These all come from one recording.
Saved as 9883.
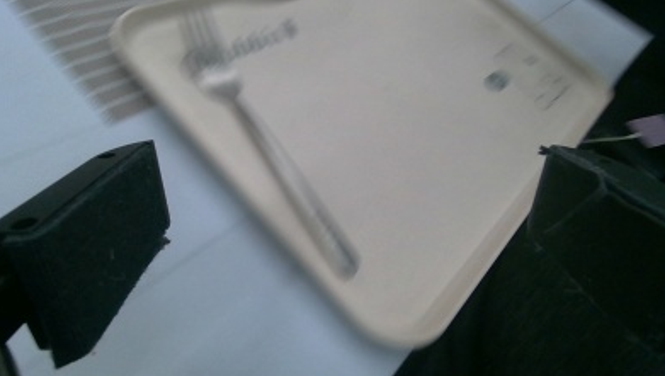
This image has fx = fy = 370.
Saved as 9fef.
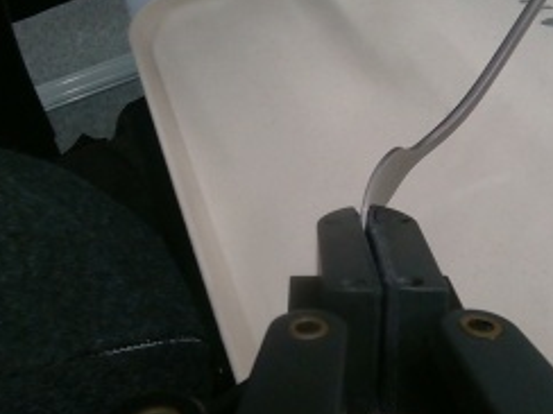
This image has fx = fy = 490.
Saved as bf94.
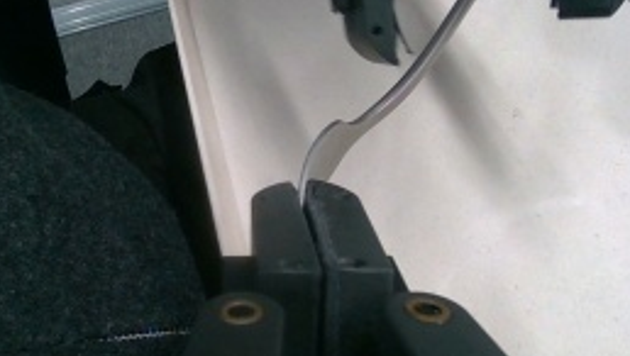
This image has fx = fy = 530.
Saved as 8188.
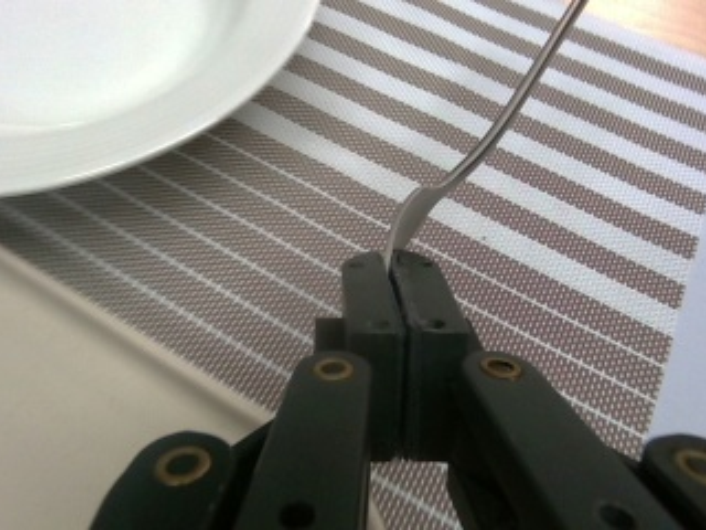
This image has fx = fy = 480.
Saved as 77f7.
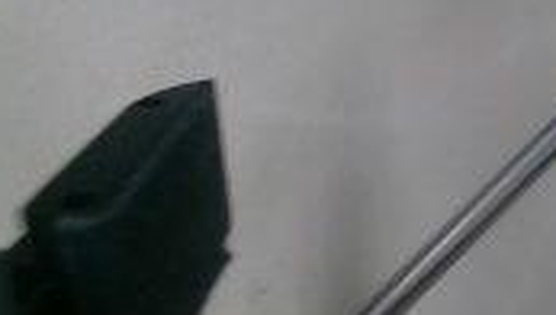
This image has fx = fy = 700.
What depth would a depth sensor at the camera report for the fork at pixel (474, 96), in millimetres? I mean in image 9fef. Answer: 229
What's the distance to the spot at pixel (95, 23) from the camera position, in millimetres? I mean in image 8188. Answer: 197
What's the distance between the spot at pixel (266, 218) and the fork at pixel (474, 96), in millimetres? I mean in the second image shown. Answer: 115
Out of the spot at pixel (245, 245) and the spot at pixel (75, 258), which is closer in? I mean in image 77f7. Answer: spot at pixel (75, 258)
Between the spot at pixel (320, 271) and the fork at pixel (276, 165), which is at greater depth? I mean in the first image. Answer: fork at pixel (276, 165)
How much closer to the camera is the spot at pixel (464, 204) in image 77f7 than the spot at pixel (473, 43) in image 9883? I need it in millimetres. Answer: 200
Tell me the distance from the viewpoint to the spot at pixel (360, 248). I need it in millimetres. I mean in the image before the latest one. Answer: 167
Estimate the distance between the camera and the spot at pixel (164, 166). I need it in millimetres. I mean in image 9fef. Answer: 313
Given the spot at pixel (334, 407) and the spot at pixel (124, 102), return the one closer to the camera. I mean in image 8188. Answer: spot at pixel (334, 407)
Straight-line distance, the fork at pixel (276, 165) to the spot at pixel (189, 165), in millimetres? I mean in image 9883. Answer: 48
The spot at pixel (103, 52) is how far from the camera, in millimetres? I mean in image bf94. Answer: 1208
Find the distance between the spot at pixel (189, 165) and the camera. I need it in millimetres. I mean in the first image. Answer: 202
